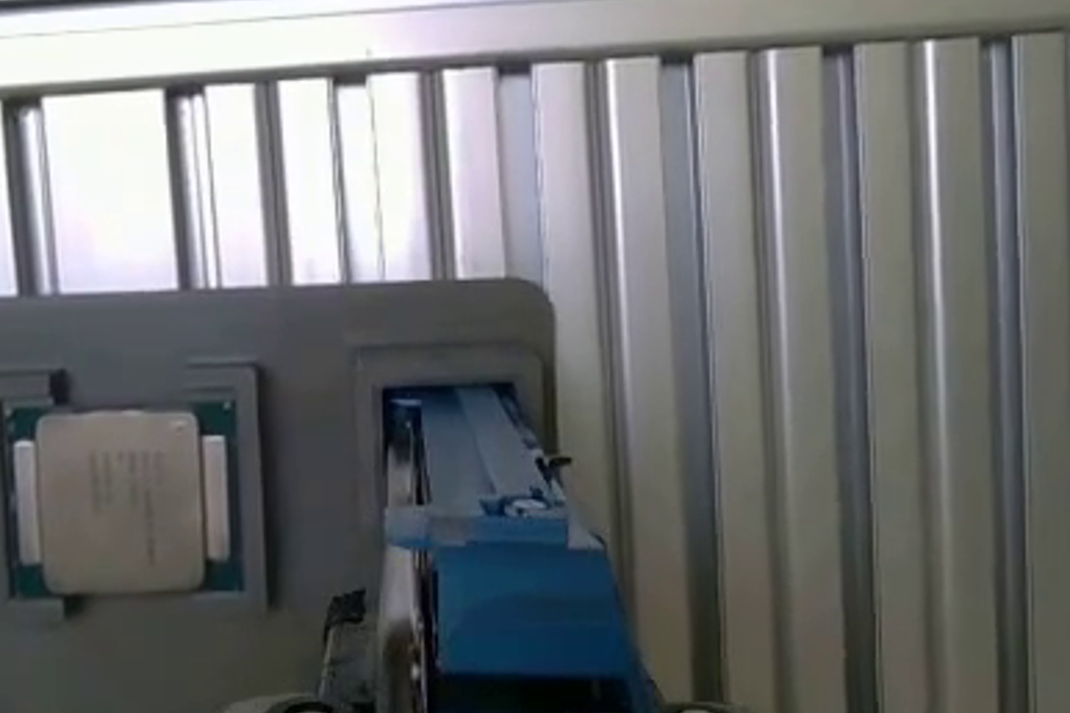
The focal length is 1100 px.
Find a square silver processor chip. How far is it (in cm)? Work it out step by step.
Pixel: (120, 470)
Edge pixels: (117, 410), (123, 591)
Size in pixels = √((123 − 117)² + (591 − 410)²) = 181 px
Real size ≈ 4.2 cm
Depth = focal length × real size / size in pixels = 1100 × 4.2 / 181 = 25.5 cm
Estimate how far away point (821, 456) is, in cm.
27.7
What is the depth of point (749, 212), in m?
0.274
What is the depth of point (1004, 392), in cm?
27.8
